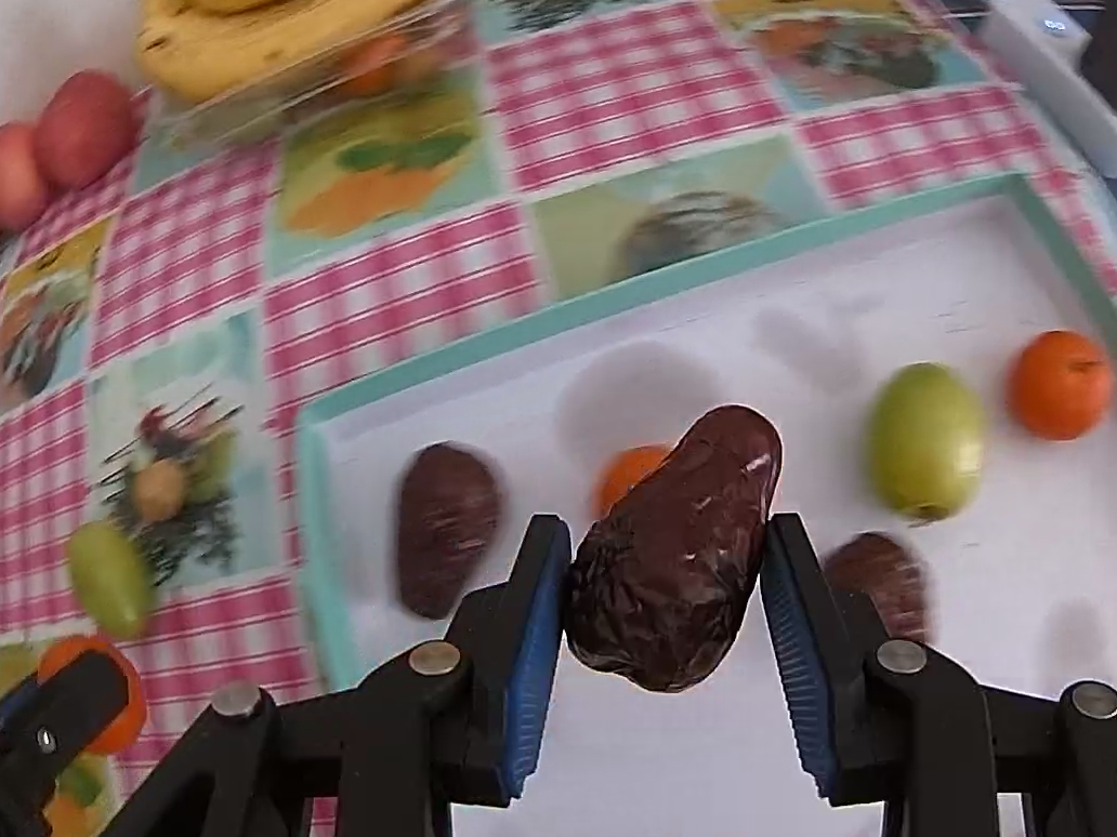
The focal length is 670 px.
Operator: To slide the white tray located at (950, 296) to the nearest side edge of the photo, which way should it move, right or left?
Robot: Right
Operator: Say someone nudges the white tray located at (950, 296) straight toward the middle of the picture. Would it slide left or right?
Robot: Left
